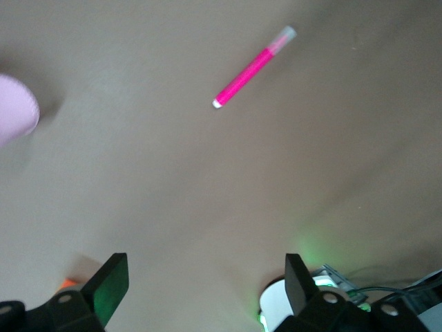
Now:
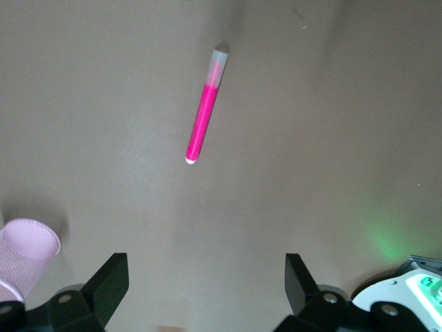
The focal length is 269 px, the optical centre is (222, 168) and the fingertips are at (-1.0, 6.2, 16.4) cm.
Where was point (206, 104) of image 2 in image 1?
[259, 63]
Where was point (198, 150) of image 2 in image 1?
[229, 98]
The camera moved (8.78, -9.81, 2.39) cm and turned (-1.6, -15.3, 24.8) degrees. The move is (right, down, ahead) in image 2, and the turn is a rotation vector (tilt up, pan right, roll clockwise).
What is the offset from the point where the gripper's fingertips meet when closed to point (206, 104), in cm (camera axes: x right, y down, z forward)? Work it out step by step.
Same point in image 1: (259, 63)
Lens distortion: small
Without the rotation = (259, 63) rotated by (1.6, 15.3, -24.8) degrees = (281, 27)
Parallax in y = 27 - 104 = -77 px
Pixels from centre = 27 - 168 = -141 px
Depth = (focal length · move down - pixels from centre · move ahead) / parallax = (269 · (-9.81) - (-141) · 2.39) / (-77) = (-2638.89 - (-336.99)) / (-77) = -2301.9 / (-77) = 29.9 cm
Right of the camera = (x - centre x) · depth / focal length = (206 - 222) · 29.9 / 269 = -1.8 cm
Down from the camera = (y - centre y) · depth / focal length = (104 - 168) · 29.9 / 269 = -7.1 cm
Offset = (right, down, depth) - fingertips = (-1.8, -7.1, 29.9) - (-1.0, 6.2, 16.4) = (-0.8, -13.3, 13.5) cm
Between the fingers? no
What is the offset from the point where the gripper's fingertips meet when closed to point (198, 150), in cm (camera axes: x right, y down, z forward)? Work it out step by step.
Same point in image 1: (229, 98)
Lens distortion: small
Without the rotation = (229, 98) rotated by (1.6, 15.3, -24.8) degrees = (268, 76)
Parallax in y = 76 - 150 = -74 px
Pixels from centre = 76 - 168 = -92 px
Depth = (focal length · move down - pixels from centre · move ahead) / parallax = (269 · (-9.81) - (-92) · 2.39) / (-74) = (-2638.89 - (-219.88)) / (-74) = -2419.01 / (-74) = 32.7 cm
Right of the camera = (x - centre x) · depth / focal length = (198 - 222) · 32.7 / 269 = -2.9 cm
Down from the camera = (y - centre y) · depth / focal length = (150 - 168) · 32.7 / 269 = -2.2 cm
Offset = (right, down, depth) - fingertips = (-2.9, -2.2, 32.7) - (-1.0, 6.2, 16.4) = (-1.9, -8.4, 16.3) cm
Between the fingers? no
